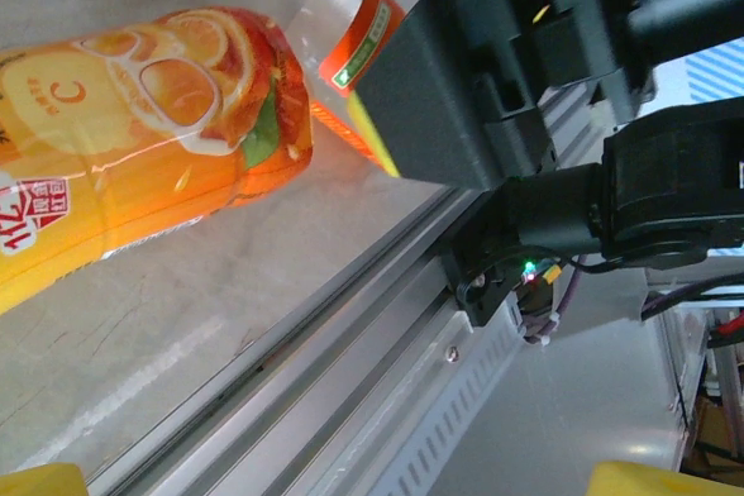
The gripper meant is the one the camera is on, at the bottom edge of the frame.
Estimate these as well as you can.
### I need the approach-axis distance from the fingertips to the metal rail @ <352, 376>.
approx. 14.8 centimetres

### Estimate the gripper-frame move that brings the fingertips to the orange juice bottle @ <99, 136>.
left: 5.5 centimetres, up: 5.7 centimetres and forward: 5.3 centimetres

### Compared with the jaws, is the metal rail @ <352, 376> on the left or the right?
right

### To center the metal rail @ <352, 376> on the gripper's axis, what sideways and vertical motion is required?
right: 1.0 centimetres and down: 7.6 centimetres

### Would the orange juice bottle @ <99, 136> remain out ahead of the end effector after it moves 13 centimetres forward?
no

